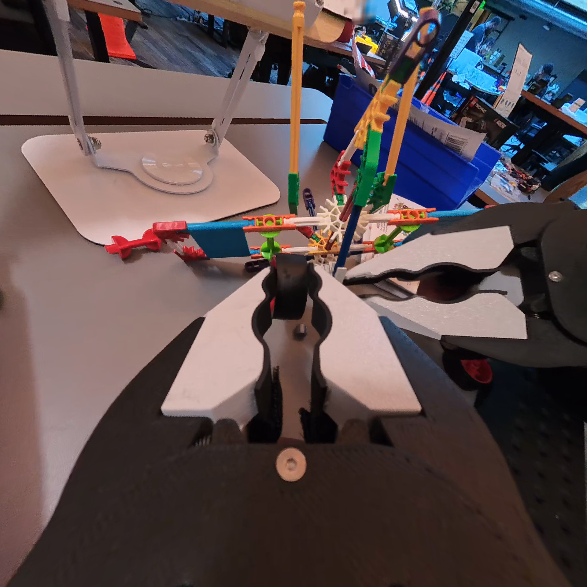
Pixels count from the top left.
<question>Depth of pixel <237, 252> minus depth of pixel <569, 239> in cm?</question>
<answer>7.4 cm</answer>
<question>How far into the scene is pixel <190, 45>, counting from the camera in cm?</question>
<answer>300.3 cm</answer>
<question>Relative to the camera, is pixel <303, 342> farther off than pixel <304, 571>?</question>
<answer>Yep</answer>
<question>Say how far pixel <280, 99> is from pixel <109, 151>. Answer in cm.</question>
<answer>42.8 cm</answer>
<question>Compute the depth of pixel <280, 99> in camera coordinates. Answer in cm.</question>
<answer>54.6 cm</answer>
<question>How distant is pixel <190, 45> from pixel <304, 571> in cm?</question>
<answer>444.7 cm</answer>
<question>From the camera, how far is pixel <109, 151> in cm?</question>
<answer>26.6 cm</answer>
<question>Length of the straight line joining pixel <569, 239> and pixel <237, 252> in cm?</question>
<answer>20.6 cm</answer>
